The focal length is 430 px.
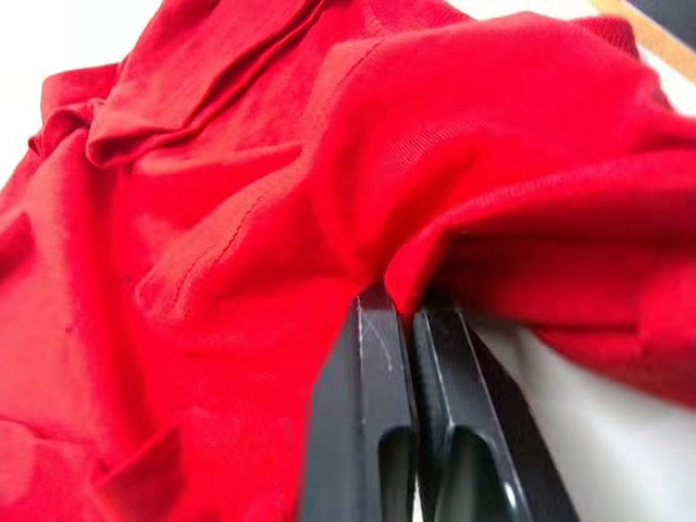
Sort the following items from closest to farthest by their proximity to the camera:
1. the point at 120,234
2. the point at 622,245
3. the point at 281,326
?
1. the point at 622,245
2. the point at 281,326
3. the point at 120,234

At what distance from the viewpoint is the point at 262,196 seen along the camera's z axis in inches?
3.89

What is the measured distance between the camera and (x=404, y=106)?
83mm

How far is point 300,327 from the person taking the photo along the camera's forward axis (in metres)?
0.10

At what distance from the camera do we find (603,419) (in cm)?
7.7

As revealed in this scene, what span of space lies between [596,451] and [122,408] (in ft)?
0.36

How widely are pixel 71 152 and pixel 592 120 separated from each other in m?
0.18

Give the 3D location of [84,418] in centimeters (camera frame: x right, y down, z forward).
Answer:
(-7.0, 4.2, 11.3)

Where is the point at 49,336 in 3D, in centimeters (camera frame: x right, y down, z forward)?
(-9.7, 2.5, 13.7)

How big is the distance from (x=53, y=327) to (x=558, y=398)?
5.79 inches

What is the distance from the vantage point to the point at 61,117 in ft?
0.58

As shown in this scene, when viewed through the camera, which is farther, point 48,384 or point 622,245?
point 48,384

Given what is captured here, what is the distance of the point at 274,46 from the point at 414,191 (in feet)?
0.33

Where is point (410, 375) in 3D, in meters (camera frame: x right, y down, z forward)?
(0.009, 0.017, 0.064)

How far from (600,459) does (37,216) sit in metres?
0.18

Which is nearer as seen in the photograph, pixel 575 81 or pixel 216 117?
pixel 575 81

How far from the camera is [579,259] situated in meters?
0.07

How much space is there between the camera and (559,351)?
0.08 metres

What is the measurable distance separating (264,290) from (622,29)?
9.5 centimetres

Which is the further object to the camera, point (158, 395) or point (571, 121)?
point (158, 395)

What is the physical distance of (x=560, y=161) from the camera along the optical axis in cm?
7.4

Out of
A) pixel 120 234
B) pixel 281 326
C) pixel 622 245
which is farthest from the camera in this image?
pixel 120 234

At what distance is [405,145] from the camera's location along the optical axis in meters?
0.08
